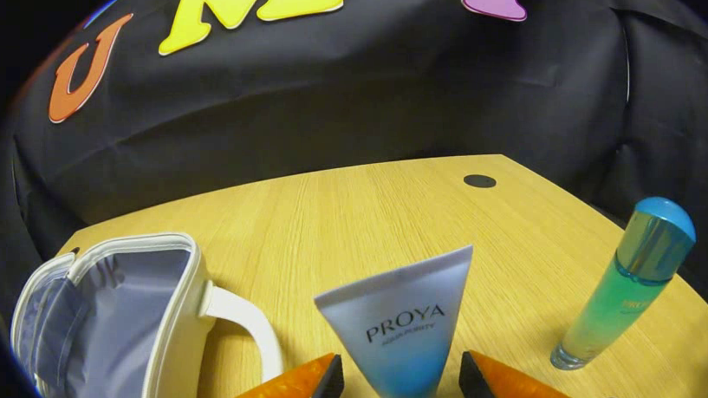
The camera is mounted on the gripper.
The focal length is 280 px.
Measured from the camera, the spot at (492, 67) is 43.3 cm away.
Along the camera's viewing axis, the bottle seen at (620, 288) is 7.4 cm out.
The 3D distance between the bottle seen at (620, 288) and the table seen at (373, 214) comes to 27.7 cm.
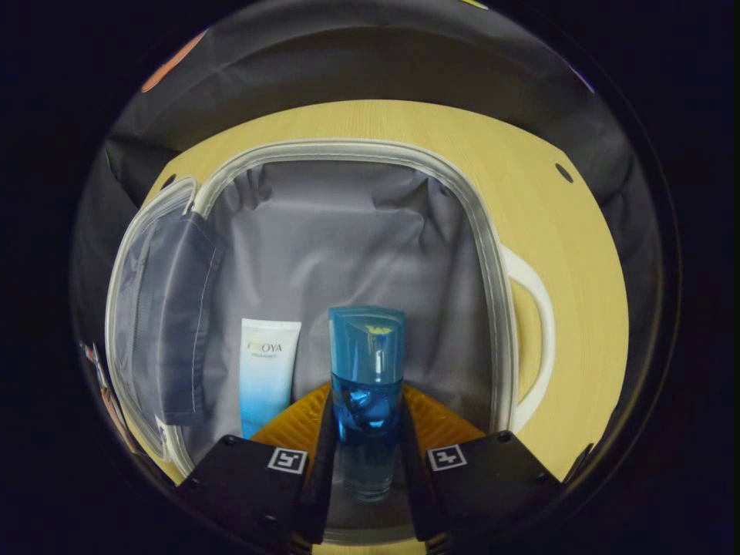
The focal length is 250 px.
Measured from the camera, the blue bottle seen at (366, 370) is 10.6 cm away.
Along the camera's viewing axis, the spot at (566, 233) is 26.7 cm out.
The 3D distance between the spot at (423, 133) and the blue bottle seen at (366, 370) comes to 37.4 cm.
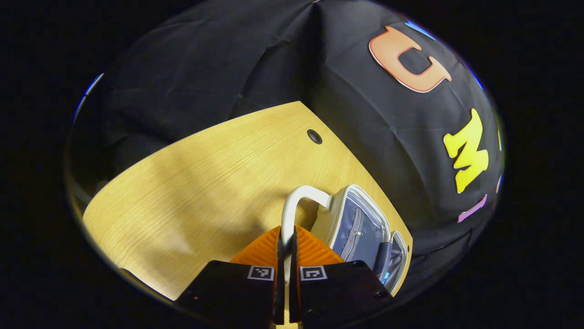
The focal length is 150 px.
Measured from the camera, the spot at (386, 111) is 35.7 cm away.
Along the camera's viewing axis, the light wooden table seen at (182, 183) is 14.3 cm out.
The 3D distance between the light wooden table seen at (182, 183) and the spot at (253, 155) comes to 12.5 cm.
